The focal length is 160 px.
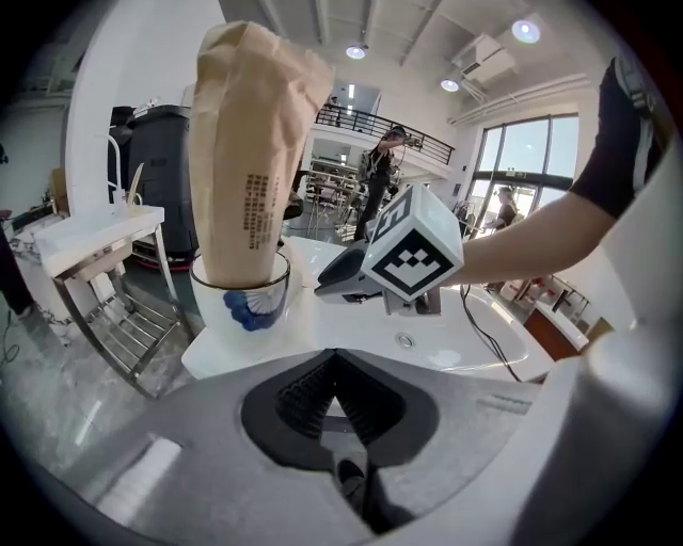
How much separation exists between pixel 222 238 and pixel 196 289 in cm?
5.5

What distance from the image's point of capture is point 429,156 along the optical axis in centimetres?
474.8

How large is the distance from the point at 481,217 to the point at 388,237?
581.4cm

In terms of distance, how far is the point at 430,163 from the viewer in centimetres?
478.4

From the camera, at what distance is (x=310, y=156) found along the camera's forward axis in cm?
497.9

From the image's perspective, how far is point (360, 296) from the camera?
0.674ft

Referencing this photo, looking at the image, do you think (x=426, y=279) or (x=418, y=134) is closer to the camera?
(x=426, y=279)

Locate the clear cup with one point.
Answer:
(240, 296)

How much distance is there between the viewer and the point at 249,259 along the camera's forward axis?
0.081 meters

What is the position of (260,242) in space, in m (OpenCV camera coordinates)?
(-0.040, -0.014, 0.078)

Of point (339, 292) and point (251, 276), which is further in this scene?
point (339, 292)

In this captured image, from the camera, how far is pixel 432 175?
5201 mm

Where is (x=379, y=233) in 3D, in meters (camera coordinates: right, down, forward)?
(0.040, -0.036, 0.152)

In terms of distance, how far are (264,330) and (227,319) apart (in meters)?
0.030

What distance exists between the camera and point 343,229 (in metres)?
2.736

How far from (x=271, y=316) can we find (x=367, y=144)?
640.9cm

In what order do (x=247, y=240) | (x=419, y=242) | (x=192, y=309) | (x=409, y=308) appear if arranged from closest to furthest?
(x=247, y=240)
(x=419, y=242)
(x=409, y=308)
(x=192, y=309)

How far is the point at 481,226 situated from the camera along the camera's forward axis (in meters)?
3.770
